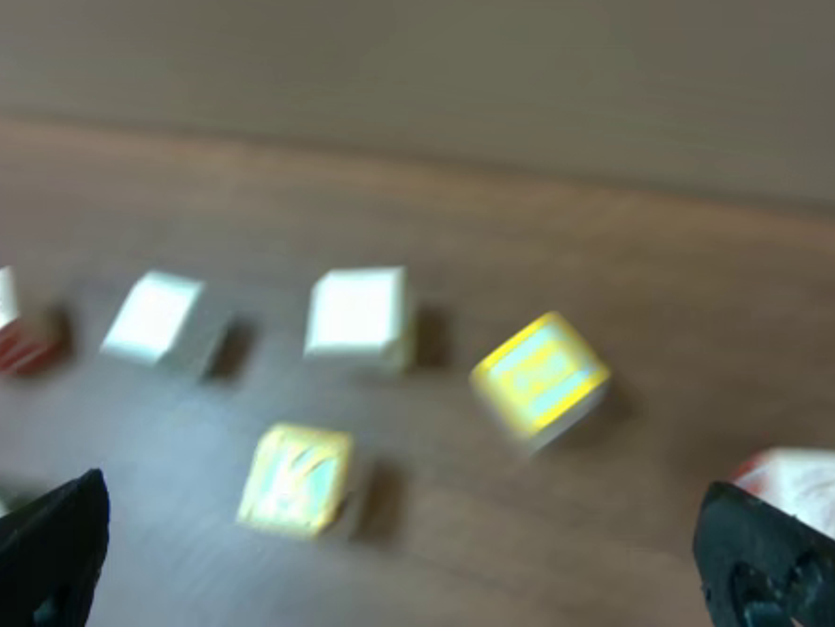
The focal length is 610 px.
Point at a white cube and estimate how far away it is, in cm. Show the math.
Pixel: (363, 313)
Edge pixels: (360, 270), (360, 364)
Apparent size = 364 - 270 = 94 px
Real size ≈ 3.5 cm
Depth = focal length × real size / apparent size = 610 × 3.5 / 94 = 22.7 cm
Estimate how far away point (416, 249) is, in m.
0.27
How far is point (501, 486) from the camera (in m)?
0.22
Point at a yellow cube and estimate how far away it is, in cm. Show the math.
Pixel: (298, 482)
Edge pixels: (286, 534), (307, 429)
Apparent size = √((307 - 286)² + (534 - 429)²) = 107 px
Real size ≈ 3.4 cm
Depth = focal length × real size / apparent size = 610 × 3.4 / 107 = 19.4 cm
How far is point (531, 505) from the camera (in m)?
0.21
